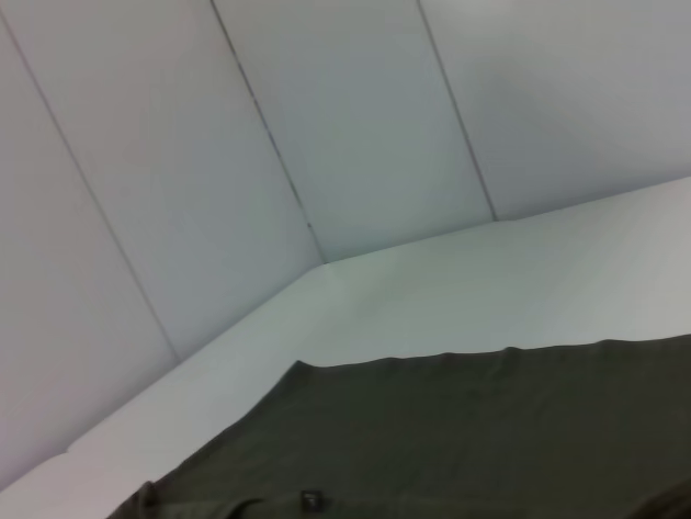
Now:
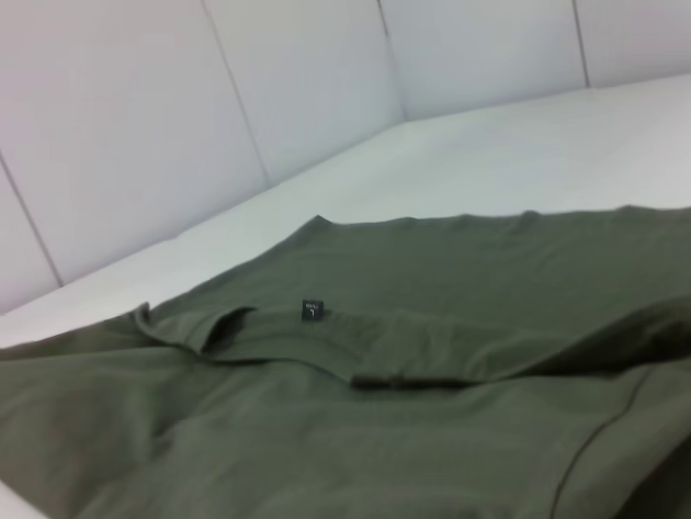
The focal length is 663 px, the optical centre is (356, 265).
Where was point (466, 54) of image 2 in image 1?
[372, 194]
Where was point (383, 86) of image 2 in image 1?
[293, 230]
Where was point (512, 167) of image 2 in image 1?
[427, 336]
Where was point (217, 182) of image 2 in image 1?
[115, 369]
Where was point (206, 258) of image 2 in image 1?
[93, 487]
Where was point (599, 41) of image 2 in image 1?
[499, 175]
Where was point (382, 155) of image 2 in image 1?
[296, 312]
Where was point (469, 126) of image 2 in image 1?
[384, 271]
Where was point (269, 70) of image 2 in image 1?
[165, 238]
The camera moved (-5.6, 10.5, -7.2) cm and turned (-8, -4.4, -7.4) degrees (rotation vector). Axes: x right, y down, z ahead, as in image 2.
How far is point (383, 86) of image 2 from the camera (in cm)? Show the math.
Match in image 1: (293, 230)
Lens distortion: small
Without the rotation = (293, 230) rotated by (8, 4.4, 7.4) degrees = (355, 132)
Shift in y = 132 - 86 = 46 px
Pixels from centre = 132 - 265 = -133 px
Depth = (focal length · move down - pixels from centre · move ahead) / shift = (663 · 10.5 - (-133) · (-7.2)) / 46 = (6961.5 - 957.6) / 46 = 6003.9 / 46 = 130.5 cm
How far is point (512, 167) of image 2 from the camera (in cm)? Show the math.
Match in image 1: (427, 336)
Lens distortion: small
Without the rotation = (427, 336) rotated by (8, 4.4, 7.4) degrees = (475, 256)
Shift in y = 256 - 167 = 89 px
Pixels from centre = 256 - 265 = -9 px
Depth = (focal length · move down - pixels from centre · move ahead) / shift = (663 · 10.5 - (-9) · (-7.2)) / 89 = (6961.5 - 64.8) / 89 = 6896.7 / 89 = 77.5 cm
